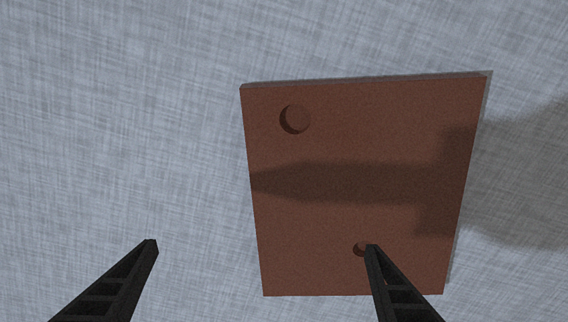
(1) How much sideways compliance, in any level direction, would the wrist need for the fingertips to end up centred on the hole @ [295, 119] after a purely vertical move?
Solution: approximately 38 millimeters
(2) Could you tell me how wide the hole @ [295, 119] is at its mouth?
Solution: approximately 14 millimeters
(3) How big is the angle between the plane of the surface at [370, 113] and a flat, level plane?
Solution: approximately 0°
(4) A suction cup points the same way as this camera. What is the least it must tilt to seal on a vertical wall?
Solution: approximately 64°
